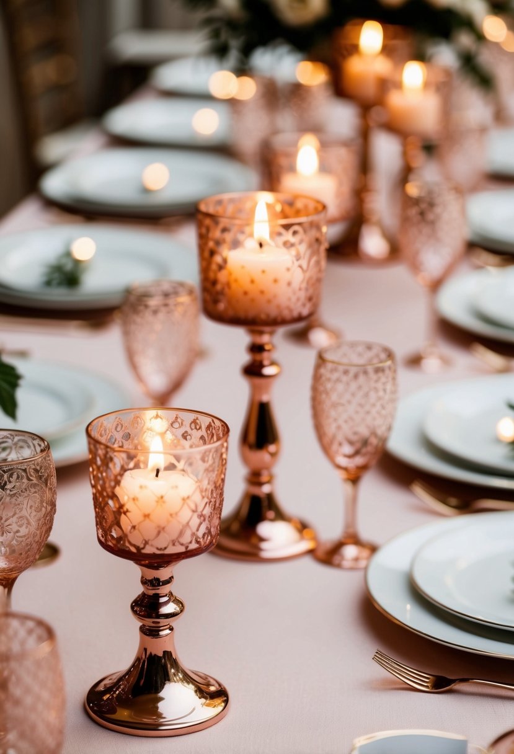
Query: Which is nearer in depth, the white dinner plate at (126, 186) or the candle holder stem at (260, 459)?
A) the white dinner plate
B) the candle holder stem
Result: B
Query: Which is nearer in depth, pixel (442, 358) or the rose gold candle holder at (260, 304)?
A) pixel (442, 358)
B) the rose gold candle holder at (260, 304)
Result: B
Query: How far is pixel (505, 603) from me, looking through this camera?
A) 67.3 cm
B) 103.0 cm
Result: B
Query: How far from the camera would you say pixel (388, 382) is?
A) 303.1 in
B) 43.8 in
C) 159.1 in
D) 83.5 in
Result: B
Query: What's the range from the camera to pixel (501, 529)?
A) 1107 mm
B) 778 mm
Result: A
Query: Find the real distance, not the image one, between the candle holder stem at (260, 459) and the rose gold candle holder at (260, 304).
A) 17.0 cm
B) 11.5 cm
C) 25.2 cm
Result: B
